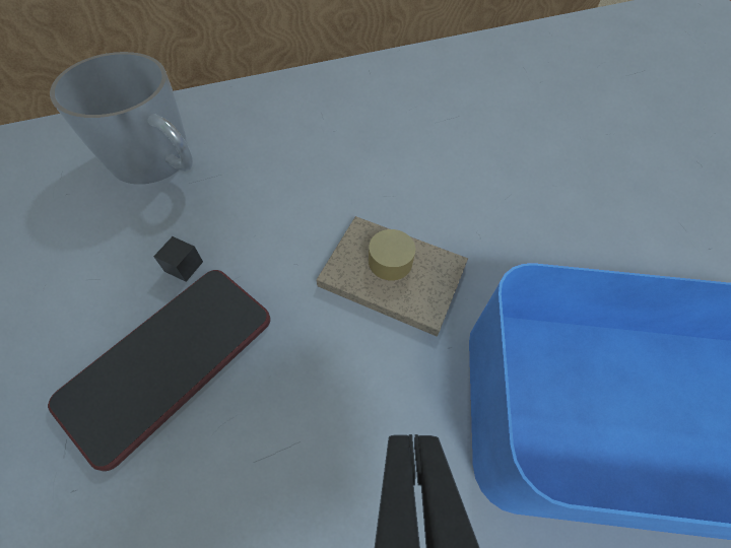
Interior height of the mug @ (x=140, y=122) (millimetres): 76 millimeters
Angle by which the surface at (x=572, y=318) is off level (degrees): 90°
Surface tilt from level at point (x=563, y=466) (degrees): 0°
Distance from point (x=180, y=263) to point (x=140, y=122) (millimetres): 126 millimeters
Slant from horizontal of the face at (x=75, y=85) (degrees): 88°
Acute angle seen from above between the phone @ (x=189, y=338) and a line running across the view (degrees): 50°
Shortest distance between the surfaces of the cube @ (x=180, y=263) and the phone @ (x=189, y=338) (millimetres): 10 millimeters
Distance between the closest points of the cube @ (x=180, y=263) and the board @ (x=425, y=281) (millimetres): 101 millimeters
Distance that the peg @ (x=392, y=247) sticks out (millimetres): 20 millimeters
